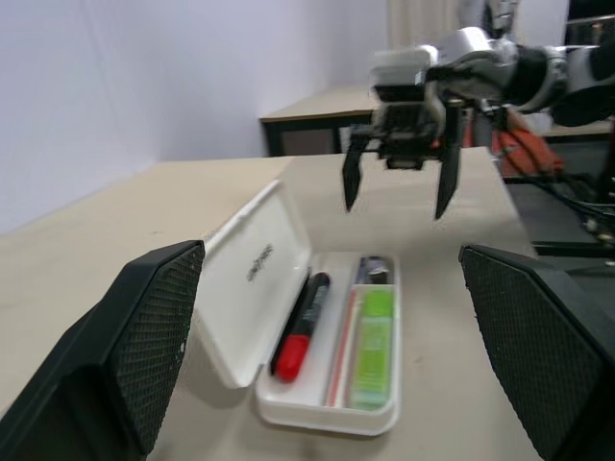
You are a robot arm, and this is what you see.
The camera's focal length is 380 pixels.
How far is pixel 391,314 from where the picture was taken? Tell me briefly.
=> The distance between the lens and pixel 391,314 is 0.303 m.
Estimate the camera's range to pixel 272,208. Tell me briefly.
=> In this image, the depth of pixel 272,208 is roughly 0.307 m.
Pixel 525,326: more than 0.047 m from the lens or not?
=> Yep.
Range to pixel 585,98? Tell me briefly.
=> The distance between the lens and pixel 585,98 is 0.358 m.
